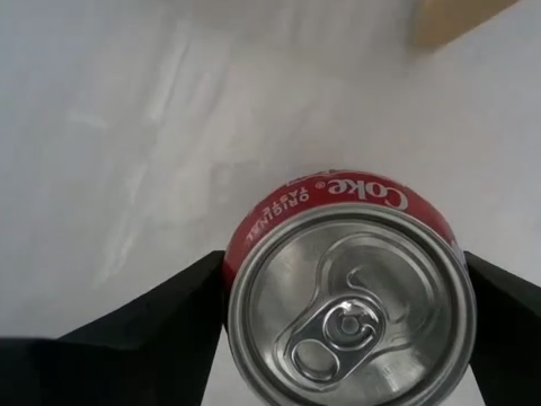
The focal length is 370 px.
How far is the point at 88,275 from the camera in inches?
8.95

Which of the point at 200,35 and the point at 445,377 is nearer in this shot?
the point at 445,377

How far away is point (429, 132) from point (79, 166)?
0.210 m

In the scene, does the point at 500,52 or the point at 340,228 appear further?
the point at 500,52

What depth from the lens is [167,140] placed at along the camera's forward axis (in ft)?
0.709

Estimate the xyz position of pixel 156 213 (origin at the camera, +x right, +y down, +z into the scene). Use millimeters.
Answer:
(-68, 6, 222)

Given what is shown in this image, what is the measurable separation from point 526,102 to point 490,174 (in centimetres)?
4.9

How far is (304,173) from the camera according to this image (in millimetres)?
220

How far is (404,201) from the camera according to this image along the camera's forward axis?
0.285 feet

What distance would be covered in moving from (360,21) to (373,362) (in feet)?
0.630

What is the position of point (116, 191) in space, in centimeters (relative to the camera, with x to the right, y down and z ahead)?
(-9.1, -0.7, 22.0)

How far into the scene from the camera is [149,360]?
0.197ft

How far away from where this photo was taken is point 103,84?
211 mm

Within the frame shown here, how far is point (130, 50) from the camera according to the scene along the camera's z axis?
0.209m

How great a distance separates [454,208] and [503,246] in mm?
41

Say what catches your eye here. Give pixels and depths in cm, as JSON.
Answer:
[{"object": "red Coke can", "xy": [351, 305], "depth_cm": 8.4}]

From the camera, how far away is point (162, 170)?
0.218m
